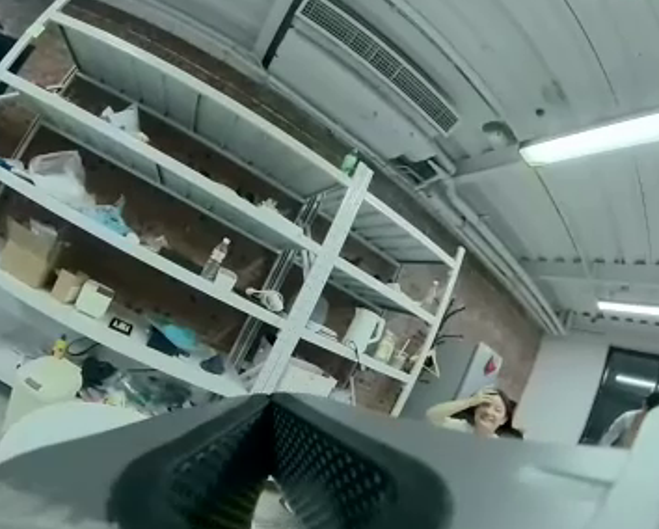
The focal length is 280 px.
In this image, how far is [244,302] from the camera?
120.6 centimetres

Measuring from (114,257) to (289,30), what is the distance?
1725mm

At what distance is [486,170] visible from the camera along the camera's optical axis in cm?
204.4

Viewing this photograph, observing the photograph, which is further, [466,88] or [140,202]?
[466,88]

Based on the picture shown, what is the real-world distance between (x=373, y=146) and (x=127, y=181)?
69.87 inches

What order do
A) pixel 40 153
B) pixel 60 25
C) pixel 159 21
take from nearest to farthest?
1. pixel 60 25
2. pixel 40 153
3. pixel 159 21

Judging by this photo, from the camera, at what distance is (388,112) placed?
1733 millimetres

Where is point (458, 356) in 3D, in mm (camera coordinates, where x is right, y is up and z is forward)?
(1109, -769, 2340)

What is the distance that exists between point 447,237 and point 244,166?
2073 mm

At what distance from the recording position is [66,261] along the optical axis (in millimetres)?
943

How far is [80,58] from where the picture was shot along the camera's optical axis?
982 mm

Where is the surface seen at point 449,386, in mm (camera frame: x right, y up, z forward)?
(1017, -994, 2255)

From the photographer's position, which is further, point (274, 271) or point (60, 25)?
point (274, 271)

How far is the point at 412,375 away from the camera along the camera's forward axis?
176.5 cm

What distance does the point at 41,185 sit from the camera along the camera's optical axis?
2.510 feet

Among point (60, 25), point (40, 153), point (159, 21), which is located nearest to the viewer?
point (60, 25)

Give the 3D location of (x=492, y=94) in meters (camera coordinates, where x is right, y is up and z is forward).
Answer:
(1.026, 0.986, 1.492)

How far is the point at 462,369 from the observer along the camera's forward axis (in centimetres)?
226.1

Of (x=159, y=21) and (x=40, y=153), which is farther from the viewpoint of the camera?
(x=159, y=21)

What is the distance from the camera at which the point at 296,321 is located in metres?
1.340

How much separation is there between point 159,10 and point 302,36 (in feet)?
3.465

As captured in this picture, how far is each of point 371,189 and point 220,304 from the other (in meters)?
1.487

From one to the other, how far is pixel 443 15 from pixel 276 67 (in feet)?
3.558
